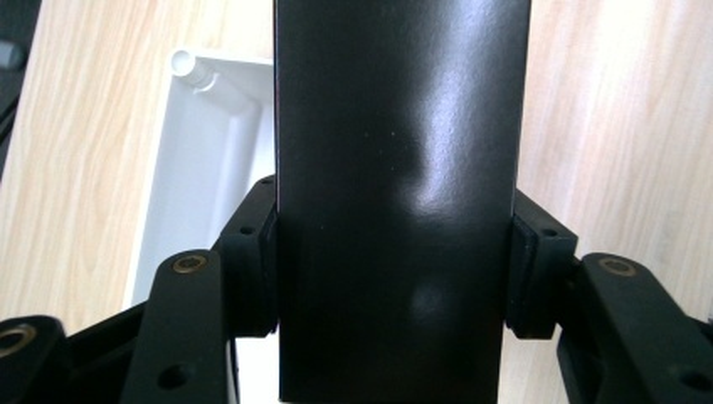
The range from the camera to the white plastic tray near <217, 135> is 29.3 centimetres.
